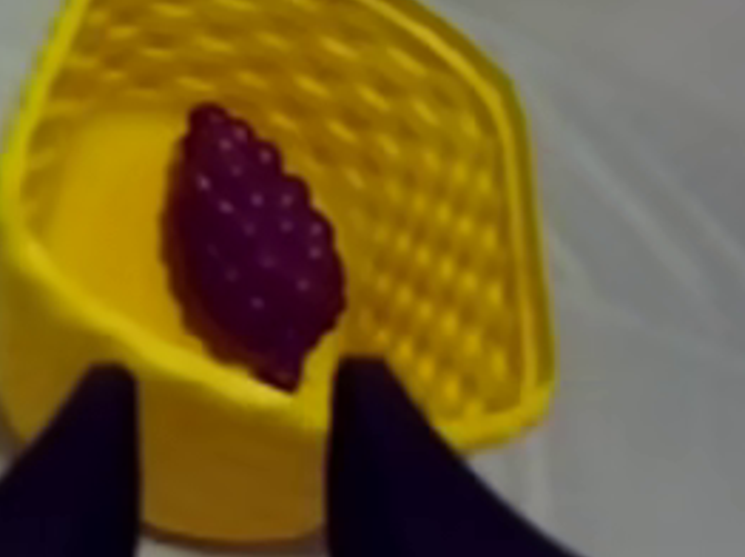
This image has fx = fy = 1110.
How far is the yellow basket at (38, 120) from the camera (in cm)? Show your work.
Actual size ≈ 17.1 cm
Edge pixels: (5, 130), (556, 387)
Size in the image = sqrt((556 - 5)^2 + (387 - 130)^2) = 608 px
Distance from the camera = focal length * actual size / size in the image = 1110 * 17.1 / 608 = 31.2 cm
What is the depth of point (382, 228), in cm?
43.3
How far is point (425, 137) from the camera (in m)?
0.429
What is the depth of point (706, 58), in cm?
67.2
